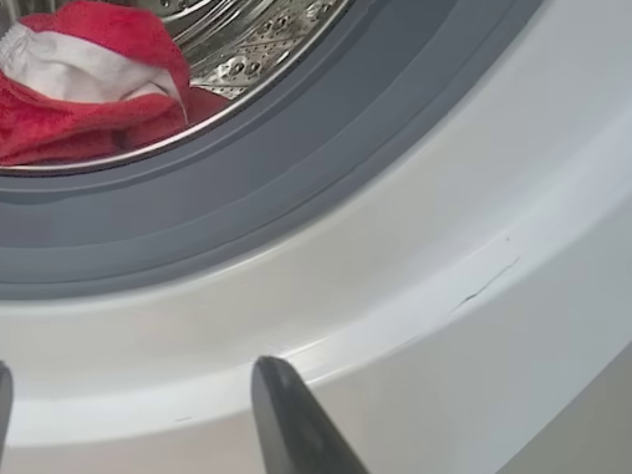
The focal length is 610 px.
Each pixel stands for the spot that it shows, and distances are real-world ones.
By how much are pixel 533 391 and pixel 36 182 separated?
0.294 m

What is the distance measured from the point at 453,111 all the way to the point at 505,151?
32 mm

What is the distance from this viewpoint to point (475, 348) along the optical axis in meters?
0.329

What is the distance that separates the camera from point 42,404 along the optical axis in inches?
10.98

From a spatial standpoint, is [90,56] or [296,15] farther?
[296,15]

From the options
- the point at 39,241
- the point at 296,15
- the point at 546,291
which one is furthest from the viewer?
the point at 296,15

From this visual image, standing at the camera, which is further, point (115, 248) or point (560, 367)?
point (560, 367)

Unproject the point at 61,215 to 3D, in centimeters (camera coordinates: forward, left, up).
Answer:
(24.9, 10.7, 1.1)

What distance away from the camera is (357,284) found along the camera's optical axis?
297mm

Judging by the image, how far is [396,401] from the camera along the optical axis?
1.122 feet

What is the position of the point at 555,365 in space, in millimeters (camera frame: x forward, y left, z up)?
(365, -125, -71)

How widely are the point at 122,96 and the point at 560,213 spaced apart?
198 mm

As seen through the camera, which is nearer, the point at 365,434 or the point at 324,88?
the point at 324,88

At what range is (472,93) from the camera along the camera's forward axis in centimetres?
25.6

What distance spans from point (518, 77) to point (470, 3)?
40 millimetres

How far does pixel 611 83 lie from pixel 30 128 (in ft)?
0.786

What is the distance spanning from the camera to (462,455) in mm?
413

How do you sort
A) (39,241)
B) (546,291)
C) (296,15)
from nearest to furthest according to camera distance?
(39,241), (546,291), (296,15)

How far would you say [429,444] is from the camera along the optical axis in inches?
15.37

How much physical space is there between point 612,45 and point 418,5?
7.0cm

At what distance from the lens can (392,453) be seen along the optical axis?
38.2 cm

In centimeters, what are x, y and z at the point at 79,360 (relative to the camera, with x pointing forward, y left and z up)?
(27.4, 11.1, -5.9)

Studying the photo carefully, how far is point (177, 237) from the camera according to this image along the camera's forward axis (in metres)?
0.247
